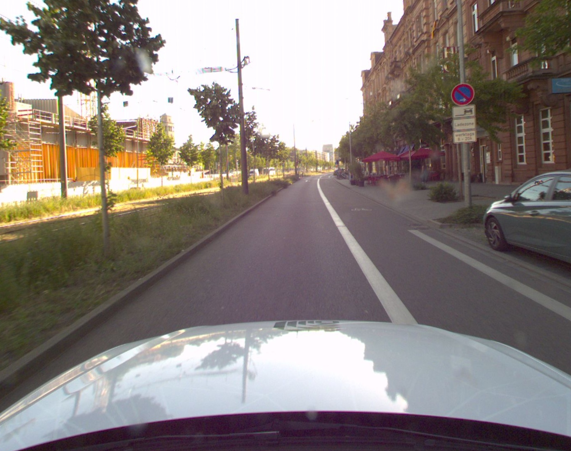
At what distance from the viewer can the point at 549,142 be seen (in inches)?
714

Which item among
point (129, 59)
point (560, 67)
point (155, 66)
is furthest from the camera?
point (560, 67)

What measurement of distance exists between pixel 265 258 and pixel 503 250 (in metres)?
4.33

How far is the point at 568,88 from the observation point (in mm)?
14398

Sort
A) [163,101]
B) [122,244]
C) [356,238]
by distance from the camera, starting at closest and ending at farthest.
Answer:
[122,244]
[356,238]
[163,101]

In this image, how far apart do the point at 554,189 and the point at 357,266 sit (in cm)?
316

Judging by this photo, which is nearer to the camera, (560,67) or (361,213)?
(361,213)

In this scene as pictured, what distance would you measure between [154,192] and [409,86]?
868 inches

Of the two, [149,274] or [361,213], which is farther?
[361,213]

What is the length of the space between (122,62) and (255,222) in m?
6.95

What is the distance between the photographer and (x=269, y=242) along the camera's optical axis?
9.03 metres

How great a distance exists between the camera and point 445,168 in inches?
1215

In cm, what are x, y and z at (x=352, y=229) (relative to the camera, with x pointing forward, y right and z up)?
(1091, 185, -8)

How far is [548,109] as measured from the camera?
17.8m

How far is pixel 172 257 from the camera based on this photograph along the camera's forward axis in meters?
7.22

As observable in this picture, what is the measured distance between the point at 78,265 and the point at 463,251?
22.3 ft

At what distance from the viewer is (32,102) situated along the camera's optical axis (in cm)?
7666

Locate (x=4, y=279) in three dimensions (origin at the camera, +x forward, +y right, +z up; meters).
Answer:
(4.68, -3.09, -0.57)

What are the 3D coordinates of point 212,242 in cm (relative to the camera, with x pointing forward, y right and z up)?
(913, -160, -34)

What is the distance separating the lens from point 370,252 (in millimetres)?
7748

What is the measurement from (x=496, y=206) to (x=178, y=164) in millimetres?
69623

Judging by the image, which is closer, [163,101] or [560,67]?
[560,67]

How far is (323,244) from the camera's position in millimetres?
8713
